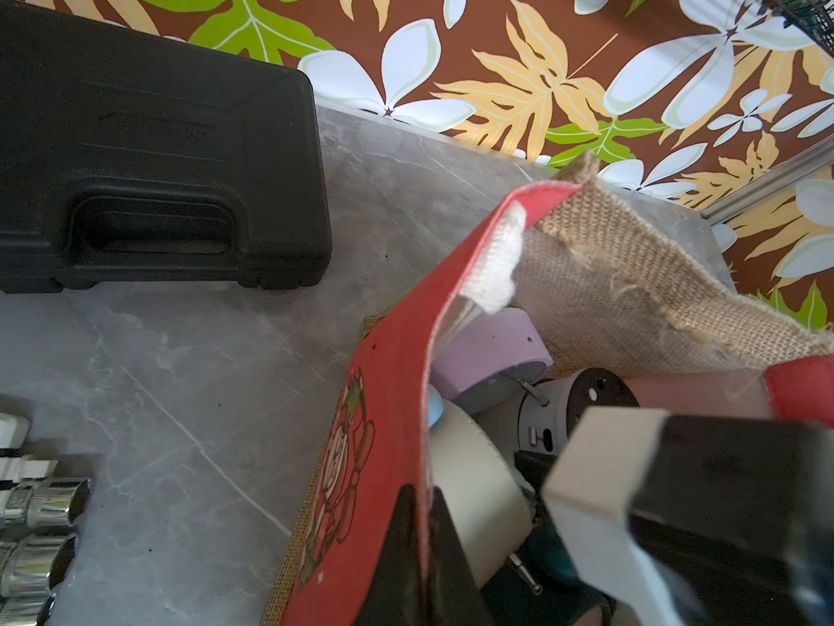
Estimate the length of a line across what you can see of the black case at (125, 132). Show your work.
Actual size ≈ 18.4 cm
Endpoints: (125, 28), (125, 279)
Size in the image = 279 − 28 = 251 px
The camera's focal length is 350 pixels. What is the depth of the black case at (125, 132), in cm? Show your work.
Distance from the camera = focal length × actual size ÷ size in the image = 350 × 18.4 ÷ 251 = 25.7 cm
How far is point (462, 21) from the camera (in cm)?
37.9
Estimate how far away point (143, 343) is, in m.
0.26
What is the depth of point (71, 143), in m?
0.23
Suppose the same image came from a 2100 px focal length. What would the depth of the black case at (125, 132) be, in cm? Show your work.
Distance from the camera = focal length × actual size ÷ size in the image = 2100 × 18.4 ÷ 251 = 153.9 cm
